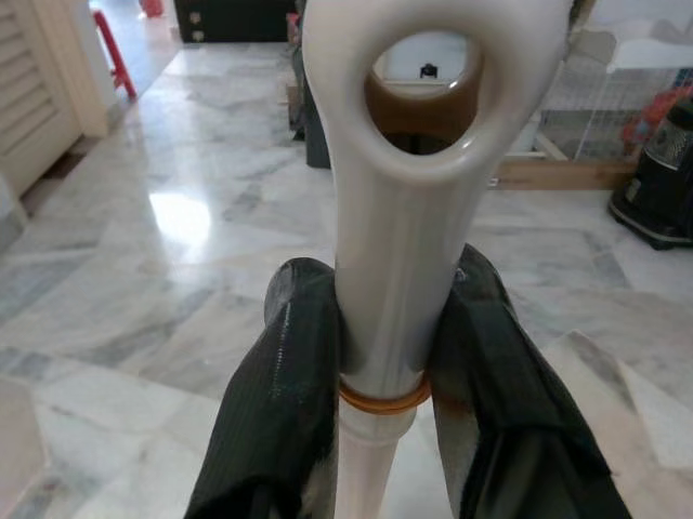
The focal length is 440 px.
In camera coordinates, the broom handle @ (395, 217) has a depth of 62 millimeters.
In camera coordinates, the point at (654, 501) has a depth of 783 millimeters.
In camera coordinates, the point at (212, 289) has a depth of 1141 millimeters.
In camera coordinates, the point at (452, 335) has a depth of 76 millimeters.
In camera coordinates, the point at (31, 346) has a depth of 976 millimeters.
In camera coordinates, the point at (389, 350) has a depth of 82 millimeters.
